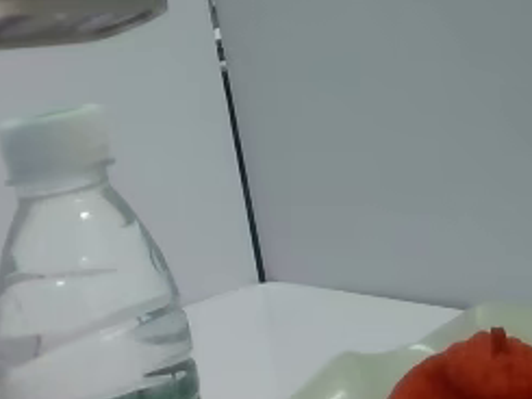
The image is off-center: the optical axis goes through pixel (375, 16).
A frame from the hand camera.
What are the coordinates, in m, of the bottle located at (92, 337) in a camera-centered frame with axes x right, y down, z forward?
(-0.084, 0.095, 0.391)
